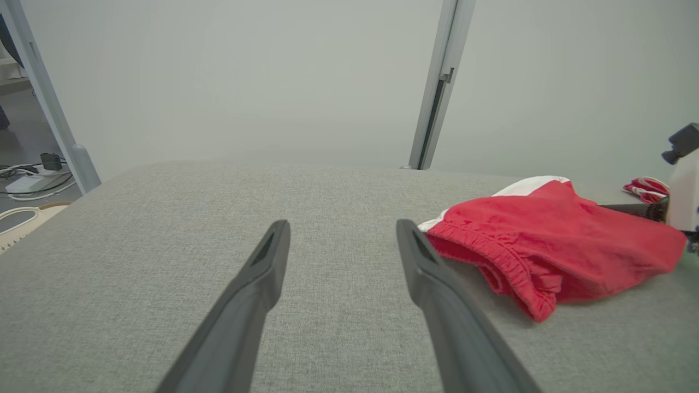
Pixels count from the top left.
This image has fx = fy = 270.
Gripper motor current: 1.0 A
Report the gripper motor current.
1.0 A
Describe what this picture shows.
Two gray gripper fingers reach over a gray fabric-like surface with a bunched red and white cloth item on the right, in front of pale panels.
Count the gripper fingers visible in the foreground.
Two
Please determine whether the surface at <108, 130> is closer to the camera than the point at <552, 246>. Reply YES or NO.
NO
please estimate depth for the surface at <282, 100>
26.6 inches, roughly.
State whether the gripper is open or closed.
Open
